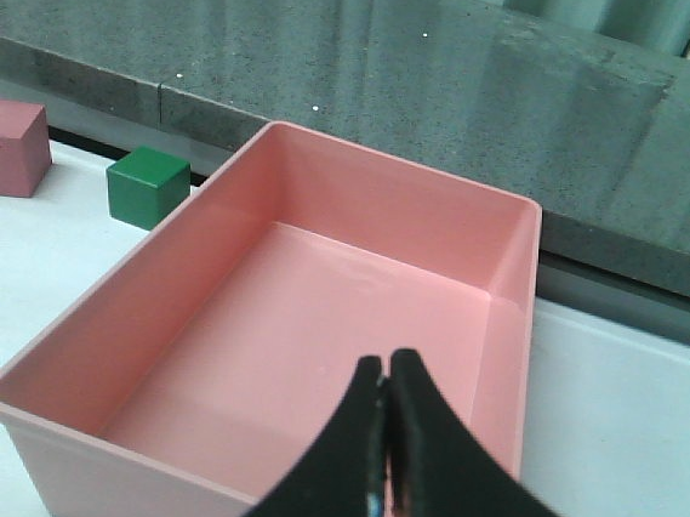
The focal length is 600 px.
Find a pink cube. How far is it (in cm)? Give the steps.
Pixel: (26, 154)
Edge pixels: (26, 103), (26, 195)
Apparent size = 195 − 103 = 92 px
Physical size ≈ 8.0 cm
Depth = focal length × physical size ÷ apparent size = 600 × 8.0 ÷ 92 = 52.2 cm
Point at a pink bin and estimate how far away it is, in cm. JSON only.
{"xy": [176, 391], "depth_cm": 39.1}
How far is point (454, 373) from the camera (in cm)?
45.7
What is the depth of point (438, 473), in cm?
7.3
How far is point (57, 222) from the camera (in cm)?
50.0
